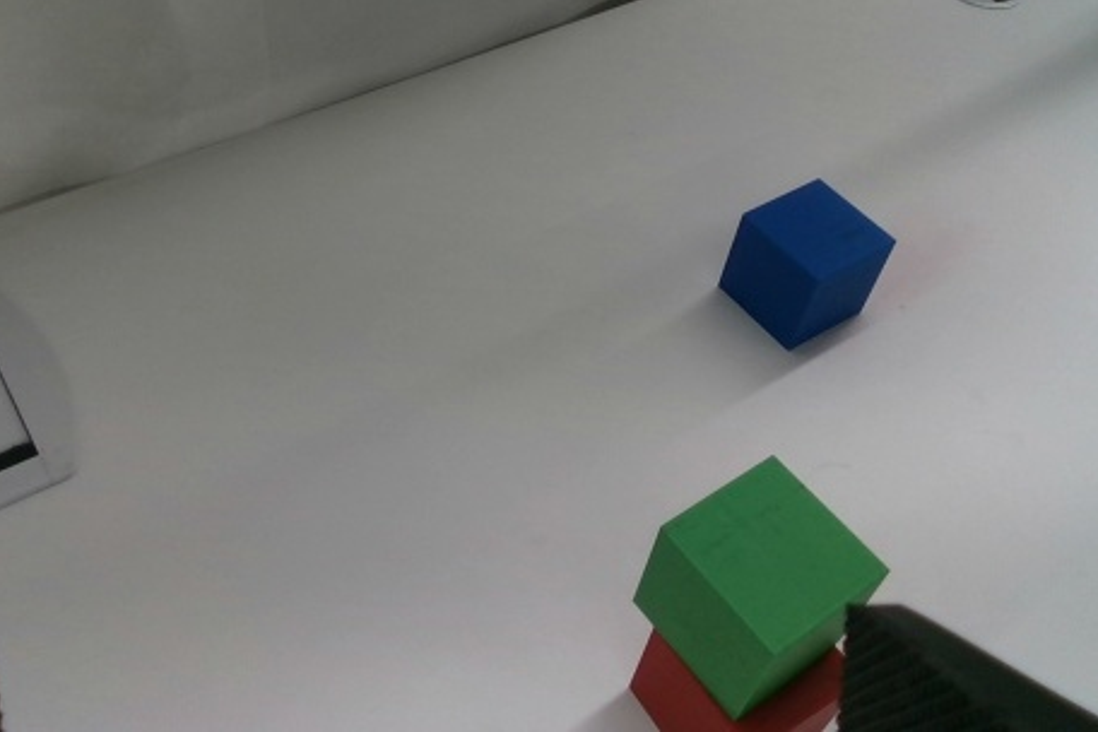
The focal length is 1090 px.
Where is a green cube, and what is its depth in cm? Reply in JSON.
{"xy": [757, 571], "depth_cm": 28.9}
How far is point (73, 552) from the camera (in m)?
0.42
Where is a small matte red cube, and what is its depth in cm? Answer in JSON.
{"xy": [656, 687], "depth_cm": 34.8}
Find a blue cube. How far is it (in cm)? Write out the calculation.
Location: (812, 249)
Edge pixels: (755, 318), (852, 204)
Size in the image = sqrt((852 - 755)^2 + (318 - 204)^2) = 150 px
True size: about 6.3 cm
Distance from the camera = focal length * true size / size in the image = 1090 * 6.3 / 150 = 45.8 cm
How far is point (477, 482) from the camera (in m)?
0.44
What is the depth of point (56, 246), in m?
0.52
